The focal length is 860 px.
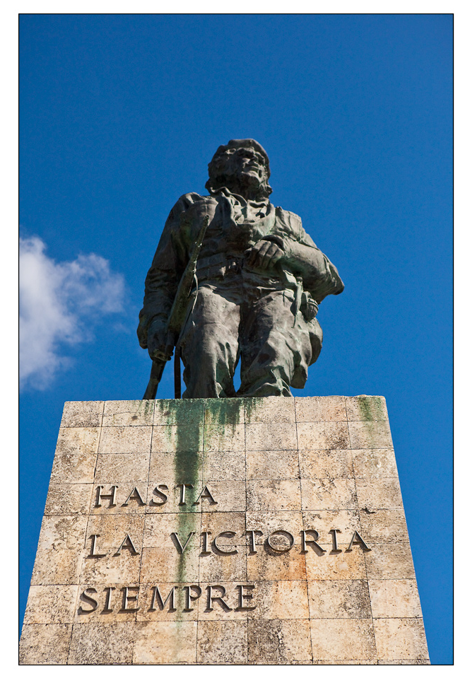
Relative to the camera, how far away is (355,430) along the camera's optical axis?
906 cm

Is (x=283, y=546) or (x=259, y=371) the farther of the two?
(x=259, y=371)

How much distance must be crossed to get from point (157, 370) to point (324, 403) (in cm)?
264

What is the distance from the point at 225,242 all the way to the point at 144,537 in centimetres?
462

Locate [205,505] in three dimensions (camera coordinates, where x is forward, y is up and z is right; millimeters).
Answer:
(8481, -1619, -294)

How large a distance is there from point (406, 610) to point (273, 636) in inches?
48.6

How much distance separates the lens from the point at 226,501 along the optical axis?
8.50 m

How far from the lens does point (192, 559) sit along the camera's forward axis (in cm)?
810

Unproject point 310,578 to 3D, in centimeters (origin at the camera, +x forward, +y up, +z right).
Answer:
(796, -219, 70)

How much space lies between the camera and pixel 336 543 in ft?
26.9

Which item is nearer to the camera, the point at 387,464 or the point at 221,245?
the point at 387,464

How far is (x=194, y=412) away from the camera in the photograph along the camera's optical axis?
30.5 feet

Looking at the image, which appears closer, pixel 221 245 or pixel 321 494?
pixel 321 494

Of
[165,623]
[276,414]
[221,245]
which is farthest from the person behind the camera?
[221,245]

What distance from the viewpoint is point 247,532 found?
8270mm

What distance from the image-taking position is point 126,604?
7851 mm

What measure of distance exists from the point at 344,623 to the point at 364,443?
1976mm

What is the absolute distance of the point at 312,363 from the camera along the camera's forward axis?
36.8 feet

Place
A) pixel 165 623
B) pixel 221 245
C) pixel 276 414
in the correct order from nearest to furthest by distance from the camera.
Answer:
pixel 165 623 < pixel 276 414 < pixel 221 245

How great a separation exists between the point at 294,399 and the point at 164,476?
5.52 ft

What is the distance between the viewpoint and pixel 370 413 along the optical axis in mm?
9219

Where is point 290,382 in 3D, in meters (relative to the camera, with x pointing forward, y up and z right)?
(10.51, -0.51, 0.68)

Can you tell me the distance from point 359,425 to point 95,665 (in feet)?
11.8
